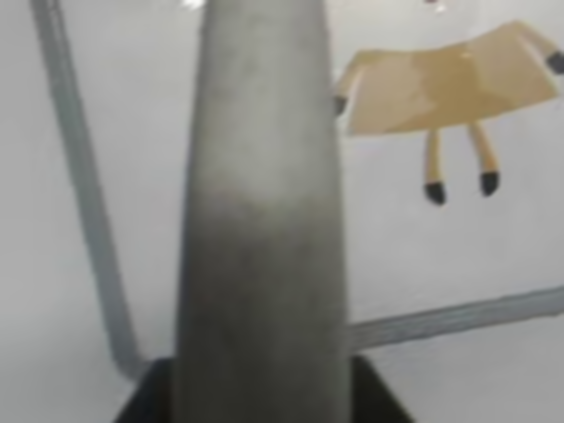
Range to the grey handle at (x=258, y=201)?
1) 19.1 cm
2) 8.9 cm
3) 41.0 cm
2) 8.9 cm
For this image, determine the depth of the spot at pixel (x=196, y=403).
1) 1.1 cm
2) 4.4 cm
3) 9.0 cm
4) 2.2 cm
3) 9.0 cm
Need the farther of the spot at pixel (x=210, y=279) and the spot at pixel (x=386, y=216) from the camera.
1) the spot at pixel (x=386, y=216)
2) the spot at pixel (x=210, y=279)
1) the spot at pixel (x=386, y=216)
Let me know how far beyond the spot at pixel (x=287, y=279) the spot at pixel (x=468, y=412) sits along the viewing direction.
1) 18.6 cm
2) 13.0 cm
1) 18.6 cm
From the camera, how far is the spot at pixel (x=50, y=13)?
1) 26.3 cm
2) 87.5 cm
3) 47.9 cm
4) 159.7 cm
1) 26.3 cm
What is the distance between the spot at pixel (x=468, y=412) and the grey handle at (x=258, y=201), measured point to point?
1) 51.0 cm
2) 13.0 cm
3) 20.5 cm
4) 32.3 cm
3) 20.5 cm
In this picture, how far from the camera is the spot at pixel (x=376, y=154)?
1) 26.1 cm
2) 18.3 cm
1) 26.1 cm
